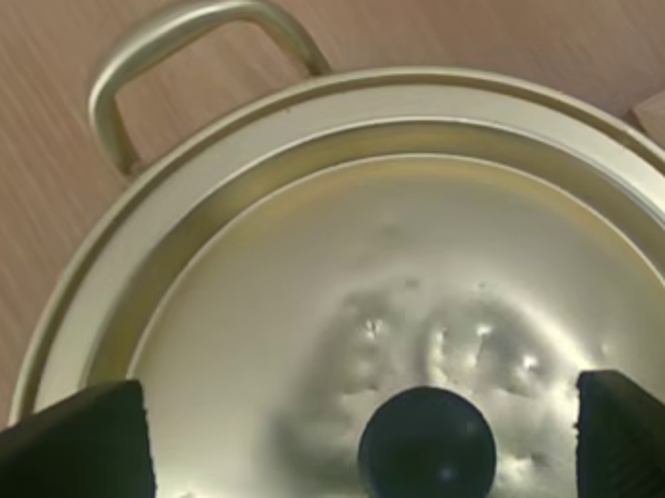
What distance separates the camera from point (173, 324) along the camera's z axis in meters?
0.174

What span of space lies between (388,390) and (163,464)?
5.0cm

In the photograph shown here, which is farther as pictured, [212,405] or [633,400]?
[212,405]

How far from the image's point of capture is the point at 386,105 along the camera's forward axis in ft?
0.568

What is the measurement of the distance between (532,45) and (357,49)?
6.0 cm

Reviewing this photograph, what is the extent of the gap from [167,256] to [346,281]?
4.0 centimetres

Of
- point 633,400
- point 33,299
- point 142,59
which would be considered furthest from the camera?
point 33,299

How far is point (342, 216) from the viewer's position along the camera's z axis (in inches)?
6.86

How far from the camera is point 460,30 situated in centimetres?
25.8

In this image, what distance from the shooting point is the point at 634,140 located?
164 millimetres

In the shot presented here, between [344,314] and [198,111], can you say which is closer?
[344,314]

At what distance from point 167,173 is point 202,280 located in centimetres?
2.5

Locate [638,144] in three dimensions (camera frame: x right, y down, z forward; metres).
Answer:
(0.070, -0.024, 0.164)

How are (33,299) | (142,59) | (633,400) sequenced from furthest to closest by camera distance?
(33,299) > (142,59) > (633,400)

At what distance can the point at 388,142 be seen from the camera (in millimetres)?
175

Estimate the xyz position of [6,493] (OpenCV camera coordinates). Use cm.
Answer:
(-3.5, 2.7, 8.9)

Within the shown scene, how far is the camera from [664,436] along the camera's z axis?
0.086 metres

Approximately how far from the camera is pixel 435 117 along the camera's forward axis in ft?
0.564

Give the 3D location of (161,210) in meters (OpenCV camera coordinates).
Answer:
(-0.037, -0.009, 0.173)

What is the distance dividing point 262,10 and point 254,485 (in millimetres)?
101

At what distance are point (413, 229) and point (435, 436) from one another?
0.175 feet

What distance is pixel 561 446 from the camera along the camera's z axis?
154 mm
